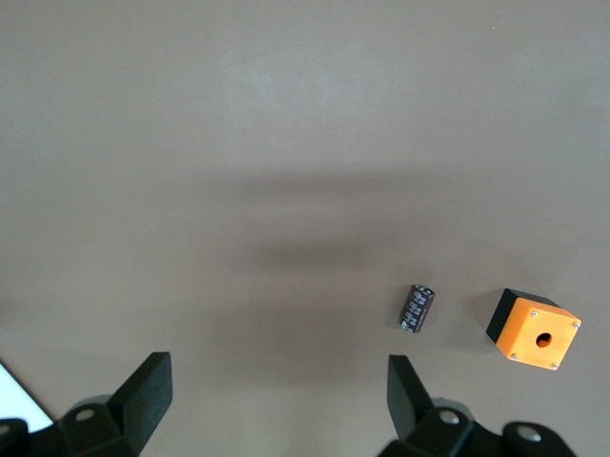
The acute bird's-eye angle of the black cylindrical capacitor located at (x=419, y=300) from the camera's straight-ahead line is 20 degrees.
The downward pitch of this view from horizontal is 75 degrees.
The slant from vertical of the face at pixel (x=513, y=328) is 2 degrees.
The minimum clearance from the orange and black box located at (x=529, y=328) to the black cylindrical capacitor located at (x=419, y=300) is 98mm.
